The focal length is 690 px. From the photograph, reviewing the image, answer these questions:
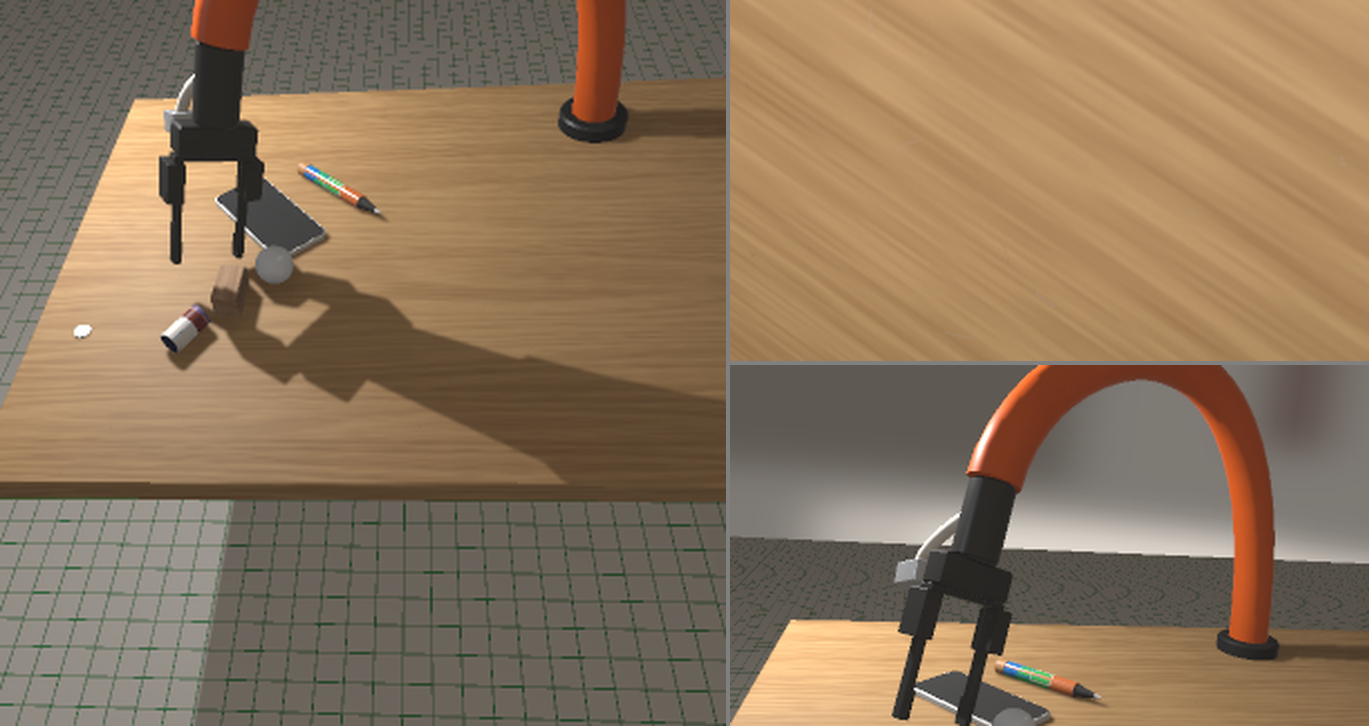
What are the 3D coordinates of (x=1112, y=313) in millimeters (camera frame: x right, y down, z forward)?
(14, 30, 153)

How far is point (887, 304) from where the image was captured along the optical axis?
0.571ft

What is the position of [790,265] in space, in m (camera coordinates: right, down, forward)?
(-0.068, 0.022, 0.181)

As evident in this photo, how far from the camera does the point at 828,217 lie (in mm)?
172

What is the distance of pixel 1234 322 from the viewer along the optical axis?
0.472ft

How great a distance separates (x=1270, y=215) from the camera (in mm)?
135

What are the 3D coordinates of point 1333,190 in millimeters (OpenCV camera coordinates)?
(53, 2, 130)

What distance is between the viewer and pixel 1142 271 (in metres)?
0.15

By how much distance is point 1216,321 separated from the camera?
145mm

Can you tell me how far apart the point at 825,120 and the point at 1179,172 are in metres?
0.08

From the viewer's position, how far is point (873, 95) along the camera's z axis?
158mm

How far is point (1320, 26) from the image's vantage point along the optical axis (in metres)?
0.12

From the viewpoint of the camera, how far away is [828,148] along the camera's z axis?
16.6 centimetres
